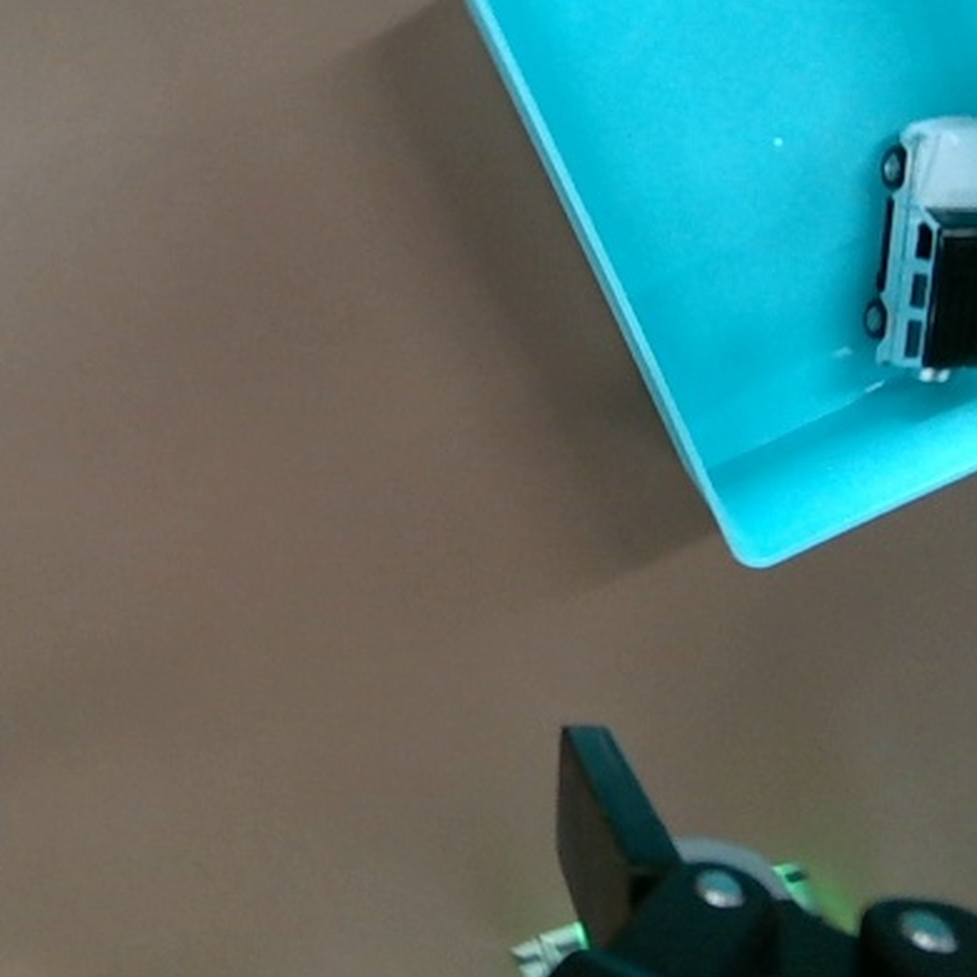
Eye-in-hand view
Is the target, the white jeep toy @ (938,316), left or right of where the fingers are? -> right
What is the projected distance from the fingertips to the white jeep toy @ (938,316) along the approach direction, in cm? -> 31.5 centimetres
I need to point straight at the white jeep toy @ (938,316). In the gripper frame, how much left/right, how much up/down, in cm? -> 30.4 centimetres right, 6.3 centimetres up
